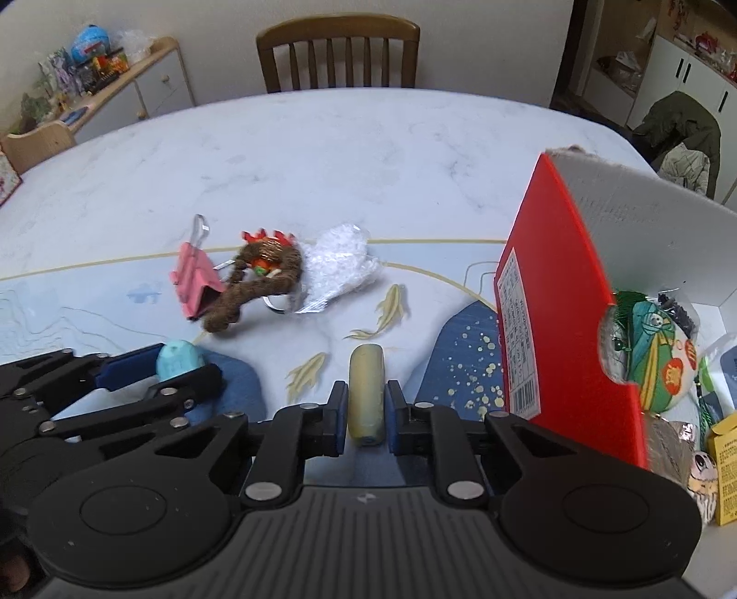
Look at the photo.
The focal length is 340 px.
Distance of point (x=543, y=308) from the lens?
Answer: 14.6cm
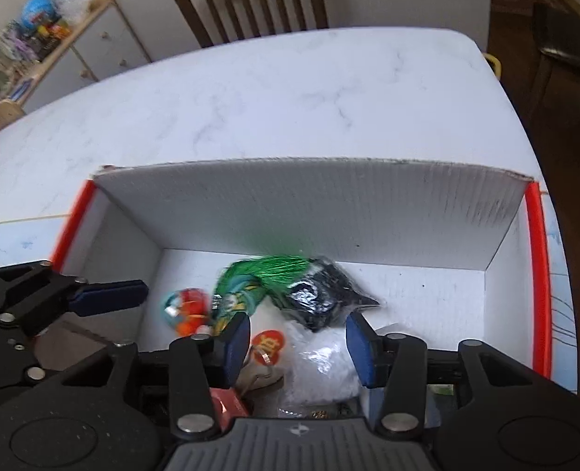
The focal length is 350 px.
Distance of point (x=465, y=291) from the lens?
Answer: 21.7cm
